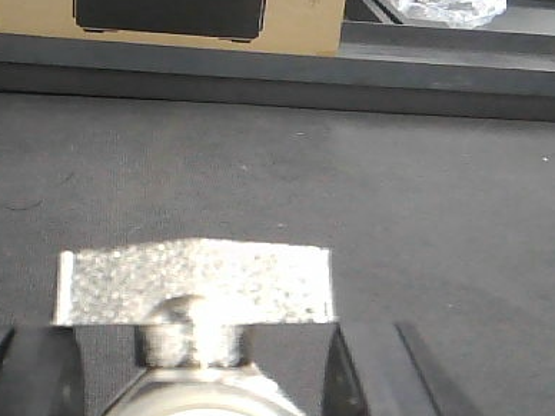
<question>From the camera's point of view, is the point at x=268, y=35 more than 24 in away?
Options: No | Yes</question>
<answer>Yes</answer>
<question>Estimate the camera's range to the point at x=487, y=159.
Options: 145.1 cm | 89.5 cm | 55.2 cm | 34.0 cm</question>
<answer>89.5 cm</answer>
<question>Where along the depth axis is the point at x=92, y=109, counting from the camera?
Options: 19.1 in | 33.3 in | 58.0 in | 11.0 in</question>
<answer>33.3 in</answer>
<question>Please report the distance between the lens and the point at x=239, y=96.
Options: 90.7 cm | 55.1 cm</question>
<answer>90.7 cm</answer>
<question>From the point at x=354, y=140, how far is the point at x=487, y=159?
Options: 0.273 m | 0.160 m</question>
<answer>0.160 m</answer>
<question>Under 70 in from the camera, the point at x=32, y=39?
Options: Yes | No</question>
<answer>Yes</answer>
